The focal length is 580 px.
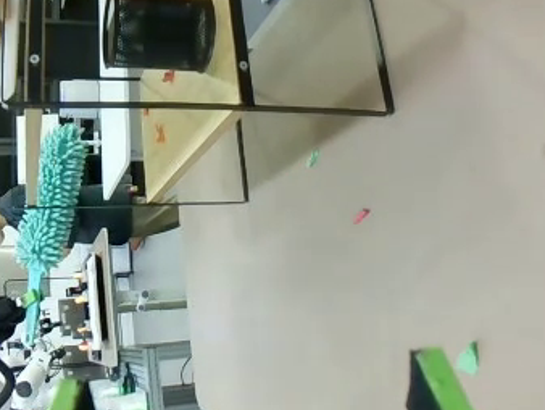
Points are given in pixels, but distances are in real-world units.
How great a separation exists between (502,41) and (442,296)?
22.4 cm

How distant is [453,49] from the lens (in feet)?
1.54

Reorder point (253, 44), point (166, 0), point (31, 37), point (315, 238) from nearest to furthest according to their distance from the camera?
1. point (31, 37)
2. point (166, 0)
3. point (315, 238)
4. point (253, 44)

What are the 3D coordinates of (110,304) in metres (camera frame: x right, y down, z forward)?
(-0.670, 0.415, 2.316)

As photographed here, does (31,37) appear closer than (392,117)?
Yes

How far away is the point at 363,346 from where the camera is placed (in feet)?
2.02

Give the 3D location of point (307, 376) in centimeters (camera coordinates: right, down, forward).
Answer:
(4.7, 22.7, 74.2)

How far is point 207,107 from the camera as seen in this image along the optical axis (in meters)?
0.53

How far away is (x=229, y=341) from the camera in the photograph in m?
1.01

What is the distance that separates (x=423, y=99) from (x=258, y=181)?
0.39 meters

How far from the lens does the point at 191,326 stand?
1.22m

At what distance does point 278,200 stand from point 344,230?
0.595ft

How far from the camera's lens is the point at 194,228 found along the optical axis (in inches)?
46.70

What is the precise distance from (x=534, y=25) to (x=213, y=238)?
0.78 meters

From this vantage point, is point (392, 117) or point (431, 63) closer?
point (431, 63)

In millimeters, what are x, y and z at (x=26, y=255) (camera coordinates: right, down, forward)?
(-445, 94, 984)

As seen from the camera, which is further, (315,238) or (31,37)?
(315,238)

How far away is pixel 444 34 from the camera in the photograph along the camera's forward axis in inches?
18.86

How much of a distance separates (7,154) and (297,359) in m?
4.97

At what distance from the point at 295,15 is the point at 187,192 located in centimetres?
56.5

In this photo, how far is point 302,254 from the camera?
74.9cm

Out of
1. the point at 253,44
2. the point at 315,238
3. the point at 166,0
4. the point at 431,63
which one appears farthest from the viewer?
the point at 253,44

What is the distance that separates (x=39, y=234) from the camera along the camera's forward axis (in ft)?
3.24
